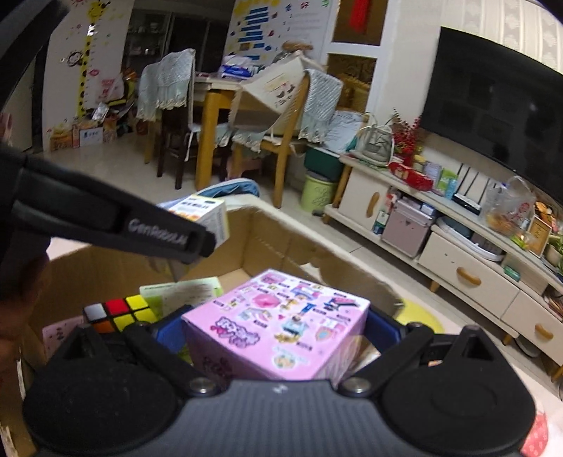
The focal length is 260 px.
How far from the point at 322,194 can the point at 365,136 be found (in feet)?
1.402

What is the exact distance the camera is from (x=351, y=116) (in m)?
1.423

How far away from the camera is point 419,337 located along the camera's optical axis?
78 millimetres

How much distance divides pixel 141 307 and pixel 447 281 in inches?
47.96

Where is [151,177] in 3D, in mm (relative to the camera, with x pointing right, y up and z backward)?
(-928, 495, -1672)

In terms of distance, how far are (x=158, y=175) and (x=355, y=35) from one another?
1.662m

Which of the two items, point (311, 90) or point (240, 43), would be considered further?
point (240, 43)

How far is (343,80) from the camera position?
1.458 metres

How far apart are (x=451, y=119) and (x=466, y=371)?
1445 mm

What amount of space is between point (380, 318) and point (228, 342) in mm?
68

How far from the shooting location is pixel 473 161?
1.039 m

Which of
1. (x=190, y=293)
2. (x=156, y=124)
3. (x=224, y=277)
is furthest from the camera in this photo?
(x=156, y=124)

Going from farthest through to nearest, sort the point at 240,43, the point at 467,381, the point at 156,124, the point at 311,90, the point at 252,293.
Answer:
the point at 240,43 > the point at 156,124 > the point at 311,90 > the point at 252,293 > the point at 467,381

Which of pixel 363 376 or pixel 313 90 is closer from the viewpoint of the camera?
pixel 363 376

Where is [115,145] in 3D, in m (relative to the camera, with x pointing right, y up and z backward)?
(-1.855, 1.140, -2.362)

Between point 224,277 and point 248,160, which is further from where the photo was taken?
point 248,160

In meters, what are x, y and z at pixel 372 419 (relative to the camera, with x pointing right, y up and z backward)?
(0.019, -0.036, -0.043)

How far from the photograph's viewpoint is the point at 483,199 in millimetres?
1053

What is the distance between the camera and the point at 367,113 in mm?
1359

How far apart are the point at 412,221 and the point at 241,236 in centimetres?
101.5

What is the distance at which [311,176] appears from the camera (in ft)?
4.960

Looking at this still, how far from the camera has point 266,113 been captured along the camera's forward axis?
136.8 centimetres

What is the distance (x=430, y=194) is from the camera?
1047mm
